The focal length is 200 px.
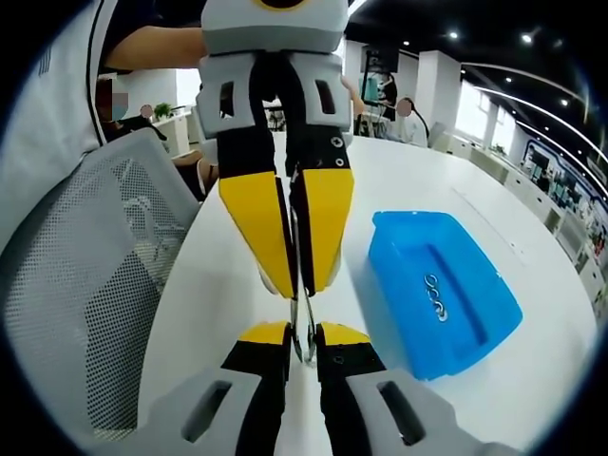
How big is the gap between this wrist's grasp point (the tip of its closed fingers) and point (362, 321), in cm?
6.0

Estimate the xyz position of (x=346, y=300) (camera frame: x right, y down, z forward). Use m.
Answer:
(0.037, 0.064, 0.178)

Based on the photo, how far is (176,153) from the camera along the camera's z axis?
101.91 inches

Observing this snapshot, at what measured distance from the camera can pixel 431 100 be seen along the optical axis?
8.871 feet

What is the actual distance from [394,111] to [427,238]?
2.406m

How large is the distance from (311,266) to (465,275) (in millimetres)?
216

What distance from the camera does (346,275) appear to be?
0.202 metres

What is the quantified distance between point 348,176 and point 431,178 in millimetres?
523

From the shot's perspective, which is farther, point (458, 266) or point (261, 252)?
point (458, 266)

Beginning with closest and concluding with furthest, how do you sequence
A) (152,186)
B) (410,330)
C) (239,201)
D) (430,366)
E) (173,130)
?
(239,201), (430,366), (410,330), (152,186), (173,130)

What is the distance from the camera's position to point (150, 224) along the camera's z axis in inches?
8.24

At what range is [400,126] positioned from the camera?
1937 millimetres

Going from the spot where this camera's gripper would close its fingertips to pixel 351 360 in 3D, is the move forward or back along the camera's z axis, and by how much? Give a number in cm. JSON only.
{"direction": "back", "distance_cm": 5.8}

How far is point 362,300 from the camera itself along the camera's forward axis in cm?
17.8

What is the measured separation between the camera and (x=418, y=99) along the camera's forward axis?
304.7 centimetres

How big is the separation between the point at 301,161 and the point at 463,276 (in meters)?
0.232

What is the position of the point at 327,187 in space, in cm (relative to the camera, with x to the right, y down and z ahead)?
(0.8, -1.7, 7.4)

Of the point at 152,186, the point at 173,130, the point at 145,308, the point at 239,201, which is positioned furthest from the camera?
the point at 173,130

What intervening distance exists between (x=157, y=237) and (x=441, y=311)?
0.351 m

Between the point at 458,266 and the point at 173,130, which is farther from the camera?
the point at 173,130

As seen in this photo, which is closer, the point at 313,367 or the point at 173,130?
the point at 313,367

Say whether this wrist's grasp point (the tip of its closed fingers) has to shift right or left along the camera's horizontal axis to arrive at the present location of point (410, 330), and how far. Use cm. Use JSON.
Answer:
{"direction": "right", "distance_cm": 8.1}

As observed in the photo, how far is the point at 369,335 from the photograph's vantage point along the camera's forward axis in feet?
0.491

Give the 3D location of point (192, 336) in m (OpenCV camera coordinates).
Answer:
(-0.097, 0.089, 0.134)

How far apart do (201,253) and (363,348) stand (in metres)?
0.201

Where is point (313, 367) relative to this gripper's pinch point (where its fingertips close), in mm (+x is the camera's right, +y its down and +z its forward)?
(2, 41, 2)

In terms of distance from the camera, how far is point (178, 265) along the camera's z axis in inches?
7.54
